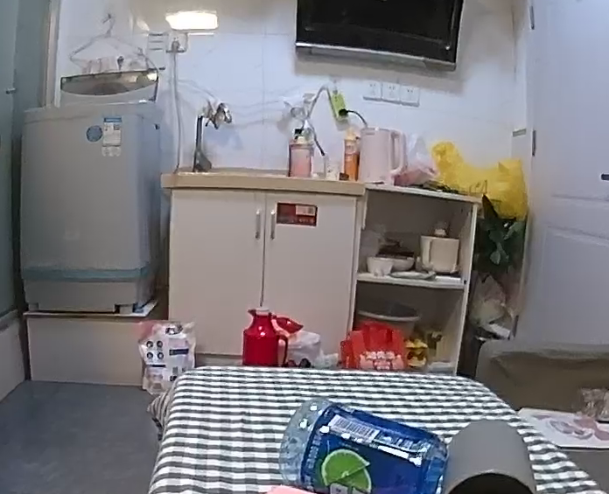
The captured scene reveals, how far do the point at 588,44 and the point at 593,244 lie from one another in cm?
79.8

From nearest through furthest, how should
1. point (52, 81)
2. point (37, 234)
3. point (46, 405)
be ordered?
point (46, 405) → point (37, 234) → point (52, 81)

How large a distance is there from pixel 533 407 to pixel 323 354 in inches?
36.05

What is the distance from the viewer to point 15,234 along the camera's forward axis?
1909 millimetres

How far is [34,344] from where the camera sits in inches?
75.55

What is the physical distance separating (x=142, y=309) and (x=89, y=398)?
402 millimetres

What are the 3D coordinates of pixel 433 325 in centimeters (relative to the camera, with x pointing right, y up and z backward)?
(57.3, -32.6, -232.8)

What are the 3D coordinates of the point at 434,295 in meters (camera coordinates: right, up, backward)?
(0.568, -0.190, -2.317)

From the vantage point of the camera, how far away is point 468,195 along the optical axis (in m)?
2.241

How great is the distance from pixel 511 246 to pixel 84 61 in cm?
208.8

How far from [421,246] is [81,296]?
1.407 meters

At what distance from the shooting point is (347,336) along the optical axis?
206.6 cm

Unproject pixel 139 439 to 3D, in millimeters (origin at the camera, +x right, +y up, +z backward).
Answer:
(-501, -575, -1503)

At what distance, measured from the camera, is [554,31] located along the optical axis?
6.805 ft

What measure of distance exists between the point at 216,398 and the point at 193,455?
13.1cm

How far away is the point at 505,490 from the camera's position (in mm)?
357

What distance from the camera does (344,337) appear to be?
6.866ft

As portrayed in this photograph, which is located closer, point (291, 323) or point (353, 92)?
point (291, 323)

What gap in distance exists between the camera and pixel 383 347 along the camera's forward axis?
1.978 m

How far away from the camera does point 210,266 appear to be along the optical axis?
203.9cm

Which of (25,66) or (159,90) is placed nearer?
(25,66)

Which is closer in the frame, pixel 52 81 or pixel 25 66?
pixel 25 66

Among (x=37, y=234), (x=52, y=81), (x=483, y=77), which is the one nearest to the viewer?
(x=37, y=234)
